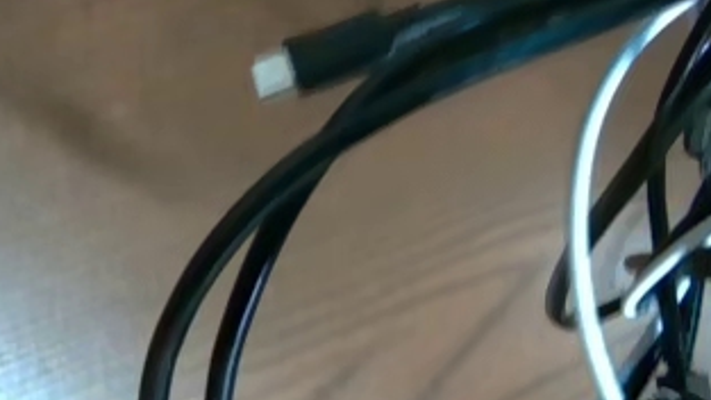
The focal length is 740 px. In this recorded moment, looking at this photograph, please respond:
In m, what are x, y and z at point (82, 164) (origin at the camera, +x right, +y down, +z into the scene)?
(-0.089, -0.011, 0.234)

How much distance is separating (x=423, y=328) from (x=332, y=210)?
0.246ft

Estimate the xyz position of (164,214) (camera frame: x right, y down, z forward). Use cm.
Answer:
(-6.7, 0.5, 25.3)

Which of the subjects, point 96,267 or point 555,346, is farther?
point 555,346

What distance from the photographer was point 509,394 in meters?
0.37

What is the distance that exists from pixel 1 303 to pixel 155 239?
5.4 centimetres

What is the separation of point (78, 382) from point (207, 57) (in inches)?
4.71

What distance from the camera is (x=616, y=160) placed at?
399 millimetres

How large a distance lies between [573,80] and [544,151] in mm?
39

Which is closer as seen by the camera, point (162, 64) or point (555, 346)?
point (162, 64)

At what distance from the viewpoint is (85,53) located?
0.23 metres

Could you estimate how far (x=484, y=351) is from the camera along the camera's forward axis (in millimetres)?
359

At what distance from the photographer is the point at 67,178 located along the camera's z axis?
23.1 centimetres

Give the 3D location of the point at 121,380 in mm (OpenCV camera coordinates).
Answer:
(-81, 63, 252)

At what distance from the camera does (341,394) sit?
31.0 cm

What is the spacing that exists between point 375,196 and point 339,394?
0.08m

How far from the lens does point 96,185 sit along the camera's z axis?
0.779 feet

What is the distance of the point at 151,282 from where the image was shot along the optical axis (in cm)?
25.4

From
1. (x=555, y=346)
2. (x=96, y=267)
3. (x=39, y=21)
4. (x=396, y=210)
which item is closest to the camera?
(x=39, y=21)

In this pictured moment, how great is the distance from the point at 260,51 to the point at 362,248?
92 mm

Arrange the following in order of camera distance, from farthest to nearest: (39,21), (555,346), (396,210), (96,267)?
(555,346) → (396,210) → (96,267) → (39,21)

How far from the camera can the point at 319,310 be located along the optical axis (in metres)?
0.30

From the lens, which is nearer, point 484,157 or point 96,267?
point 96,267
